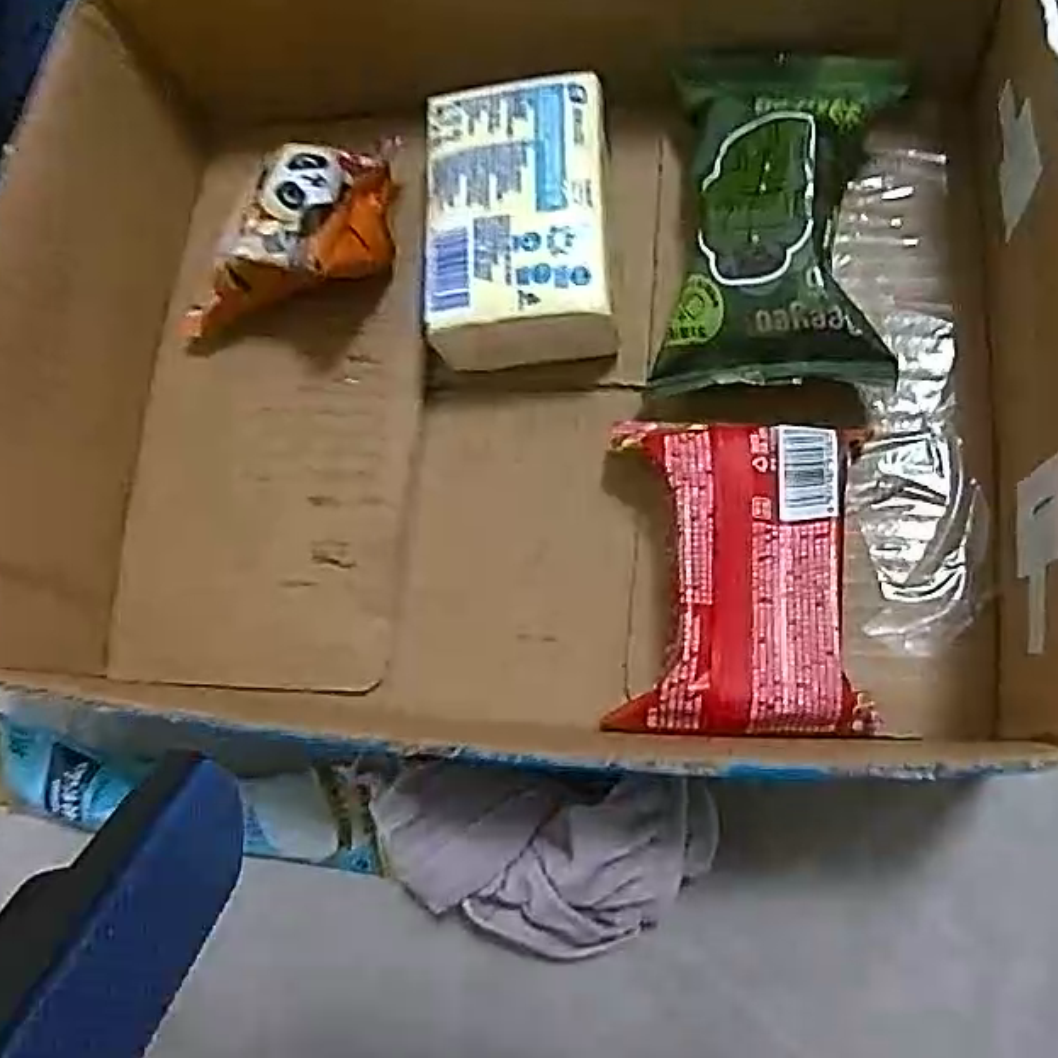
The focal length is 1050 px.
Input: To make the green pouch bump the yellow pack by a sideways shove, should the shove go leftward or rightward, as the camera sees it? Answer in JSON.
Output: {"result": "leftward"}
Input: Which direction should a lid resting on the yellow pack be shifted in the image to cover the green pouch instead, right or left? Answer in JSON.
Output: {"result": "right"}
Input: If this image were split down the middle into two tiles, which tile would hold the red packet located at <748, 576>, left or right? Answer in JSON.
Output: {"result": "right"}
